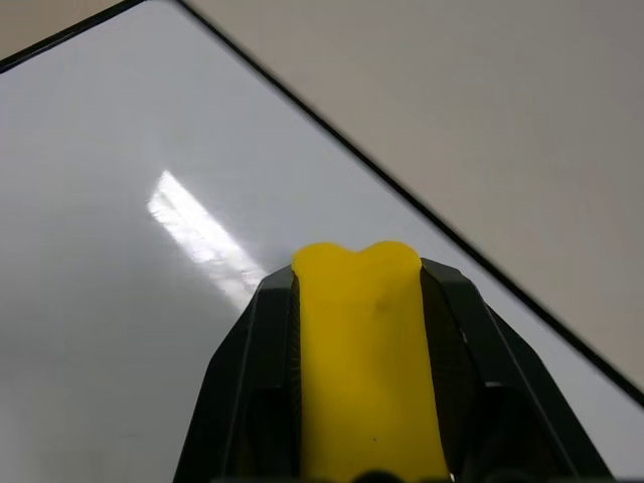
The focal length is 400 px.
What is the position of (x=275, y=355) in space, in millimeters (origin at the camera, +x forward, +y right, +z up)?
(63, -7, -18)

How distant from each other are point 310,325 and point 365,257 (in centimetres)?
2.2

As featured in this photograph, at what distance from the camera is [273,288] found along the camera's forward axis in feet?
0.266

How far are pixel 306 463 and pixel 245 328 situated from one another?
0.086 ft

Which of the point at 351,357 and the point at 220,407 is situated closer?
the point at 220,407

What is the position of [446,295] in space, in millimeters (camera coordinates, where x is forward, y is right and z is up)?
(75, 25, -10)

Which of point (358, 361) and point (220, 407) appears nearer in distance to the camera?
point (220, 407)

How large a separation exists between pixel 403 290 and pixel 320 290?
0.018 meters

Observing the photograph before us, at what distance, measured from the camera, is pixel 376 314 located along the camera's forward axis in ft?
0.281

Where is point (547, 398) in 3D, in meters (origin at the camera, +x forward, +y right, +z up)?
(0.060, 0.035, -0.024)

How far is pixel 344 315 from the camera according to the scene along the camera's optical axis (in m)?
0.086

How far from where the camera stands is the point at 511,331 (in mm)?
68

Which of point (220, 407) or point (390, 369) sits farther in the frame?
point (390, 369)

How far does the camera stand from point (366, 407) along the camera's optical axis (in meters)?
0.075

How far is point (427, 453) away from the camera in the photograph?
7.1 centimetres

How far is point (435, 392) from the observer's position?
7.6 cm

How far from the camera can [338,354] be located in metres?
0.081

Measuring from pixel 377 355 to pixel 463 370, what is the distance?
0.020m

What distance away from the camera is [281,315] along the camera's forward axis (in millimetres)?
72
